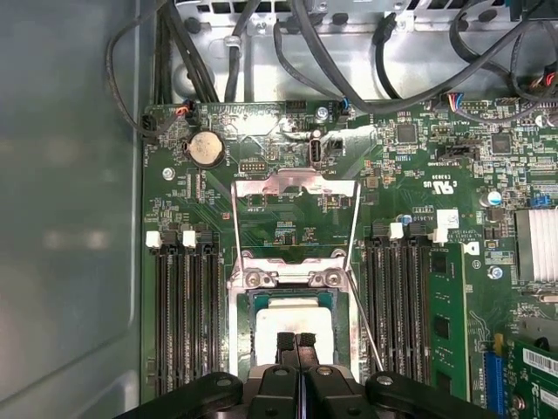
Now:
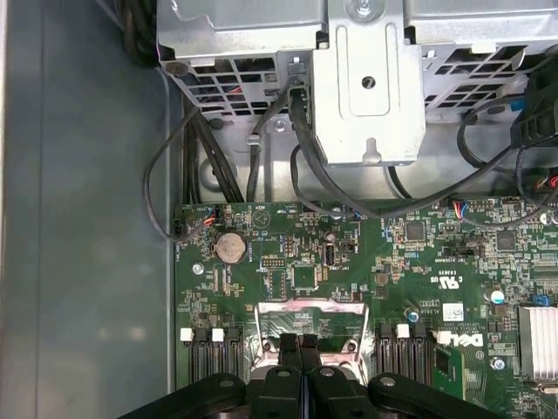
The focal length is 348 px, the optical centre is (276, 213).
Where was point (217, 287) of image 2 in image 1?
[190, 194]
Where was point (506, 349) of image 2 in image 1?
[504, 258]
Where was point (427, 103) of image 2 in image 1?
[416, 2]
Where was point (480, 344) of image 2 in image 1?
[477, 253]
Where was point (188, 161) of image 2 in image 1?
[161, 64]
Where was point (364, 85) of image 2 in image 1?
out of view
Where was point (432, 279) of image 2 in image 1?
[425, 184]
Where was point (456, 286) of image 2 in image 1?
[450, 191]
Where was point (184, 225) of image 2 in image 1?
[154, 124]
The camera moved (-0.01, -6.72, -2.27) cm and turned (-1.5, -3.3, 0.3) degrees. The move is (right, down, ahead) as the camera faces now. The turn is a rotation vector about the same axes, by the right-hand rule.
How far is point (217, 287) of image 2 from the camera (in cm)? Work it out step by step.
Match in image 1: (190, 194)
Lens distortion: small
Corrected for the turn = (190, 194) rotated by (1.5, 3.3, -0.3) degrees = (211, 186)
Parallax in y = 186 − 287 = -101 px
Pixels from centre = 186 − 213 = -27 px
Depth = (focal length × move down − pixels from centre × move ahead) / parallax = (348 × (-6.72) − (-27) × (-2.27)) / (-101) = (-2338.56 − 61.29) / (-101) = -2399.85 / (-101) = 23.8 cm
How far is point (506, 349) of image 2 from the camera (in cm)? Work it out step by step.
Match in image 1: (504, 258)
Lens distortion: small
Corrected for the turn = (504, 258) rotated by (1.5, 3.3, -0.3) degrees = (533, 249)
Parallax in y = 249 − 349 = -100 px
Pixels from centre = 249 − 213 = 36 px
Depth = (focal length × move down − pixels from centre × move ahead) / parallax = (348 × (-6.72) − 36 × (-2.27)) / (-100) = (-2338.56 − (-81.72)) / (-100) = -2256.84 / (-100) = 22.6 cm
